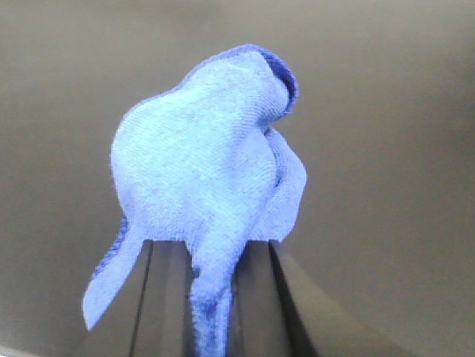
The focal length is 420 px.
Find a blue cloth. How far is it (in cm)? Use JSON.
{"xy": [208, 176], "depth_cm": 12.3}
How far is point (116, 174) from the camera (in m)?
0.145
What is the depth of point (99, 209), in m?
0.374
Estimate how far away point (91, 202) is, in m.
0.380
